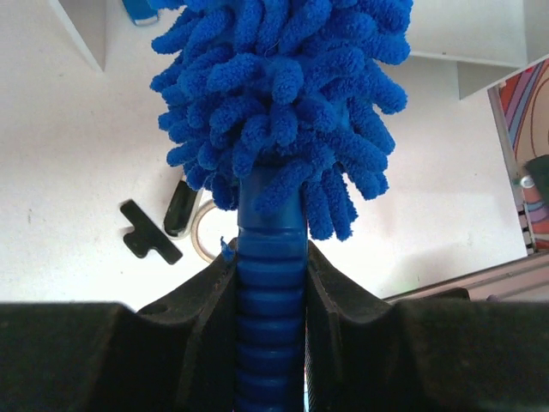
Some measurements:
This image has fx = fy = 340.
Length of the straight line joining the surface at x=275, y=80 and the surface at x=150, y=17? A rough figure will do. 452 mm or so.
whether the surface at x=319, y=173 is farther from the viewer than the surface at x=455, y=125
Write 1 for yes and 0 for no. 0
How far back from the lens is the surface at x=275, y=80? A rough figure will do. Roughly 97 mm from the viewpoint.
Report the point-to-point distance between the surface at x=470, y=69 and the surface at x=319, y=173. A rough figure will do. Approximately 570 mm.
